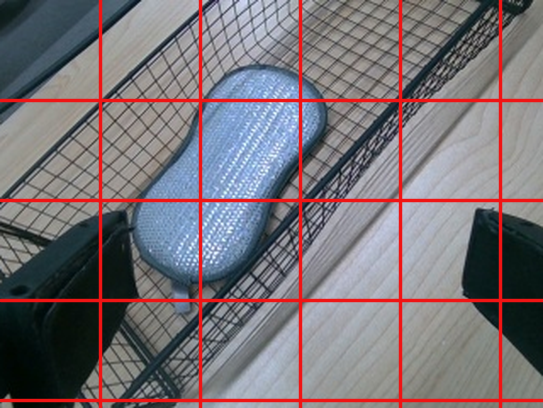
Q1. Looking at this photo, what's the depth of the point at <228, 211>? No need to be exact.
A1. 10 inches

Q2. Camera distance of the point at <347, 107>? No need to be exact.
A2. 11 inches

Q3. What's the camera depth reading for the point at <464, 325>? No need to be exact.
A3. 8 inches

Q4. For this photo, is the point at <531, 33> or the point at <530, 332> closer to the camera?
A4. the point at <530, 332>

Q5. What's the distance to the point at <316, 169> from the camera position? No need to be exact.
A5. 10 inches

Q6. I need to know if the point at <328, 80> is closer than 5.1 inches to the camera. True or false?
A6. false

